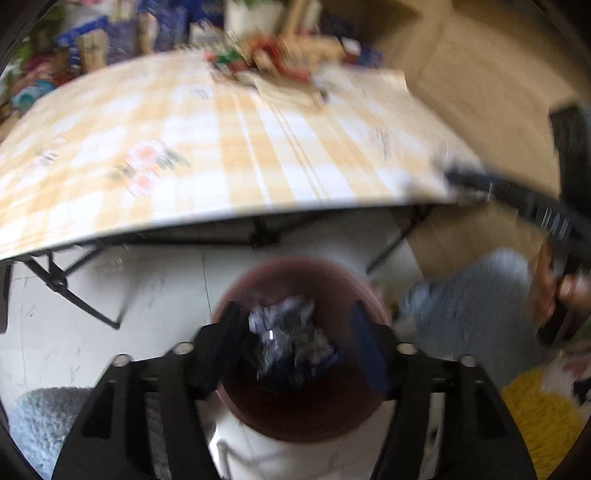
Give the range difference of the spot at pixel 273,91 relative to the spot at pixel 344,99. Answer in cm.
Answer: -7 cm, approximately.
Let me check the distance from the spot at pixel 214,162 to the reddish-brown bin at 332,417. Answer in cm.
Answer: Looks like 34 cm.
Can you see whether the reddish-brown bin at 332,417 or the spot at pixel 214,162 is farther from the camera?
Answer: It would be the reddish-brown bin at 332,417.
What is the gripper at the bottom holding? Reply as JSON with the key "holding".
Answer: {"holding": null}
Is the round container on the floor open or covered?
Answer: It is open at the top.
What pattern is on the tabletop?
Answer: Yellow and white checks with pink flowers
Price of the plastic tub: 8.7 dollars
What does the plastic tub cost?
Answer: The plastic tub costs 8.7 dollars.
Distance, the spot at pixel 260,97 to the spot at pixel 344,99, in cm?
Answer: 16 cm or so.
